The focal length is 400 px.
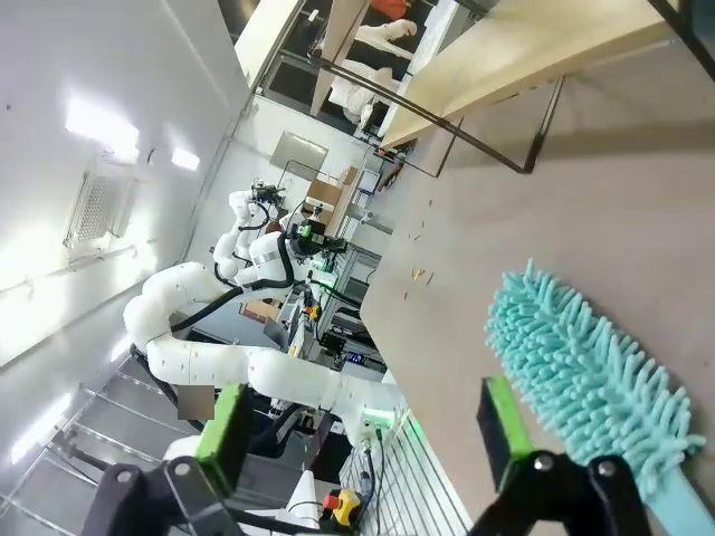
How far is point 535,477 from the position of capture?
0.279 ft

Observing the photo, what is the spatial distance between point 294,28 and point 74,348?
5464 mm

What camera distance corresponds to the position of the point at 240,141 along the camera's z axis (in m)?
5.675

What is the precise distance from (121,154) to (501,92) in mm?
3123

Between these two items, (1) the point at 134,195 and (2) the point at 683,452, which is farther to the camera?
(1) the point at 134,195

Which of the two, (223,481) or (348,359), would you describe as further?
(348,359)

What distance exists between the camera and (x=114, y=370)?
391.0 centimetres

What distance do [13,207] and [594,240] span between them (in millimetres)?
2474

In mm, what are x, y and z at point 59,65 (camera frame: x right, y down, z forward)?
(-1550, -1102, 1487)

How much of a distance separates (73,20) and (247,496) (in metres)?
4.259

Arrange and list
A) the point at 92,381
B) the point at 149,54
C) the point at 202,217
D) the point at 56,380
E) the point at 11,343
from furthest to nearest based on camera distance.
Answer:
the point at 202,217, the point at 92,381, the point at 56,380, the point at 149,54, the point at 11,343

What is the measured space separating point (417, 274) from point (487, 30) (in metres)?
0.516

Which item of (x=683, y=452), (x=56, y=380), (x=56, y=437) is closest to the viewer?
(x=683, y=452)

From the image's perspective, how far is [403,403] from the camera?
960mm

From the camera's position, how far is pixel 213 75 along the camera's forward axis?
3798 mm

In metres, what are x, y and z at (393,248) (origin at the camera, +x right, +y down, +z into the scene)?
(0.097, -0.076, 1.078)

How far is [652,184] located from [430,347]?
439 millimetres

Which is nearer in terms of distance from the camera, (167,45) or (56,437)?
(56,437)

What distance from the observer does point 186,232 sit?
5528 millimetres

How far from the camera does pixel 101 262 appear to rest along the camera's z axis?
299.8 centimetres

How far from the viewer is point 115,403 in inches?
135.73

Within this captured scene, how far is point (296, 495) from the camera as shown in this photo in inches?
44.93

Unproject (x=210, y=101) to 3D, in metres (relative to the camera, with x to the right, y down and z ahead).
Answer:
(-1.678, -2.009, 4.129)
